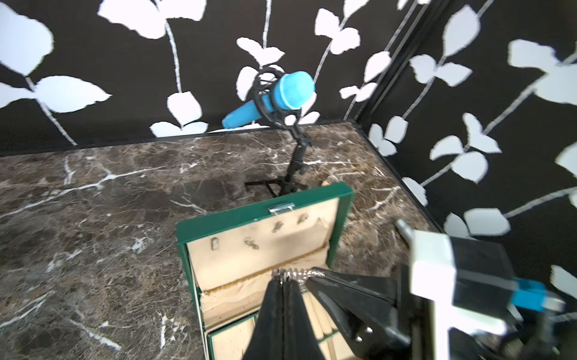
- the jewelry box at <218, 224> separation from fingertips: 140 millimeters.
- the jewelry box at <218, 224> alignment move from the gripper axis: Left by 70 millimeters; down by 54 millimeters.
